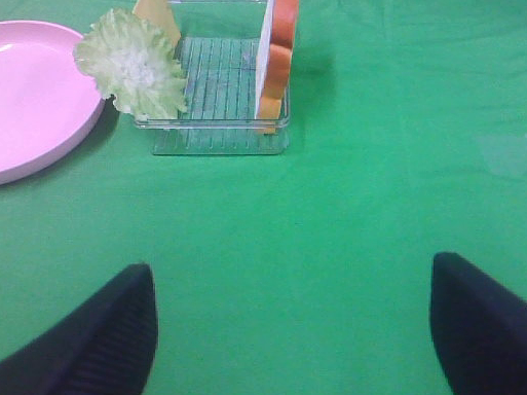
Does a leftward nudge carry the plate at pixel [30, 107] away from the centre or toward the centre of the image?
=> away from the centre
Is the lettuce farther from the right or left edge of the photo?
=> right
